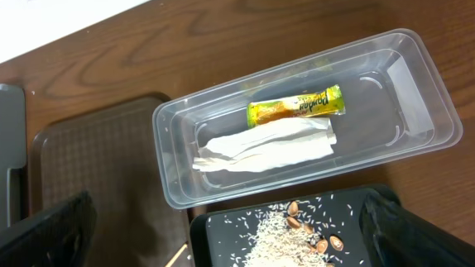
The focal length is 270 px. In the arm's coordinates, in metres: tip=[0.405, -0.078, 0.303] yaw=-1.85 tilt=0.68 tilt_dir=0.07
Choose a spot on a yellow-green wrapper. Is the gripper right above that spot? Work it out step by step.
Yellow-green wrapper: pixel (321, 102)
Where the gripper would land: (281, 183)
Gap right in the picture: about 0.058 m
Gap up in the picture: about 0.107 m
Picture right, in the arm's axes = (cos(yaw), sin(yaw)) = (cos(-1.85), sin(-1.85)) = (-0.276, -0.961)
Picture up, in the arm's axes = (-sin(yaw), cos(yaw)) = (0.961, -0.276)
Move = gap right * picture right + gap up * picture up = 0.058 * (-0.276, -0.961) + 0.107 * (0.961, -0.276) = (0.087, -0.085) m
Goal = tip + move = (0.405, -0.078) + (0.087, -0.085) = (0.492, -0.163) m
Length of the move = sqrt(0.087^2 + (-0.085)^2) = 0.122 m
Lined up (within 0.02 m)? 0.122 >= 0.02, so no
